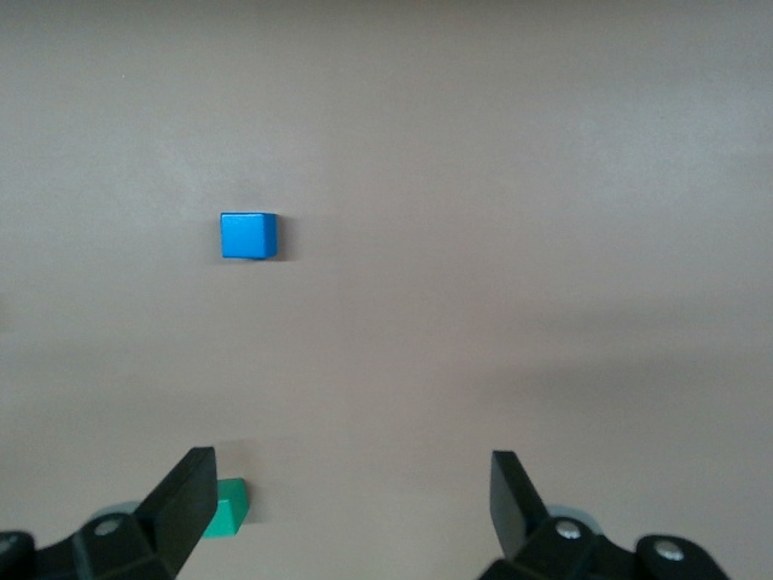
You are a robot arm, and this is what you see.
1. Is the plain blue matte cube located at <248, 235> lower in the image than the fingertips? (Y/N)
N
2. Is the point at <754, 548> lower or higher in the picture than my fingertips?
lower
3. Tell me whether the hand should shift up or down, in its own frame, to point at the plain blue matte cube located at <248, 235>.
up
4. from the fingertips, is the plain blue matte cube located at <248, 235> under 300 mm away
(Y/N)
N
